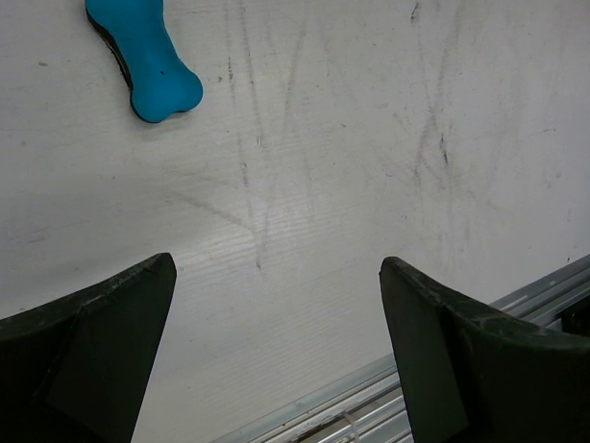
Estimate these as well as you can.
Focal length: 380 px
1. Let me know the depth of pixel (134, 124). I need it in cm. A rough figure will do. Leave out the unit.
22
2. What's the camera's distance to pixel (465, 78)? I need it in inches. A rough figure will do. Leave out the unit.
13
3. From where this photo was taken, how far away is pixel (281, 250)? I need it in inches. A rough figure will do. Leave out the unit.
11
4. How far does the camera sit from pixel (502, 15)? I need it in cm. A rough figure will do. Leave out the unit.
33
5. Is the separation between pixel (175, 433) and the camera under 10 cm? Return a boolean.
False
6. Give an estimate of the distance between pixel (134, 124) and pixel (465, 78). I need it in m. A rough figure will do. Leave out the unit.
0.27
